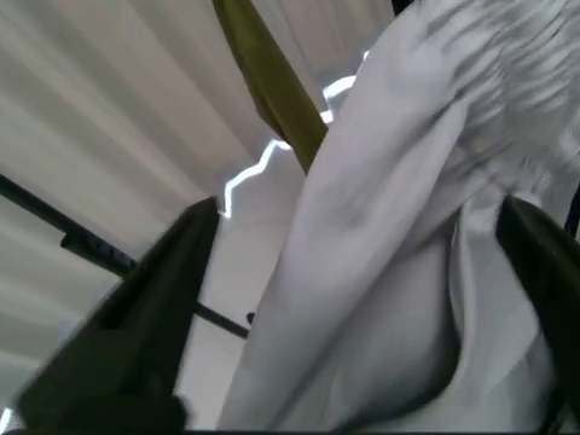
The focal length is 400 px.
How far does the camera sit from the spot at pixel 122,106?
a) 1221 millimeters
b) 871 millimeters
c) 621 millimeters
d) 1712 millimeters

a

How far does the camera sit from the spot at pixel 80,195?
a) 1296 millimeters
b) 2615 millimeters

a

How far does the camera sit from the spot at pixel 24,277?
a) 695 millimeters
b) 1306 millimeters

b

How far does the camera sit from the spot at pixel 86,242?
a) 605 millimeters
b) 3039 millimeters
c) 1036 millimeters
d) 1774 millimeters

a

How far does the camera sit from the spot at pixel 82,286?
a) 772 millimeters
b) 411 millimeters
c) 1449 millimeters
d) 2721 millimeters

c

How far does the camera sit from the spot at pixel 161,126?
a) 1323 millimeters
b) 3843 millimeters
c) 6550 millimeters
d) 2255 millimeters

a

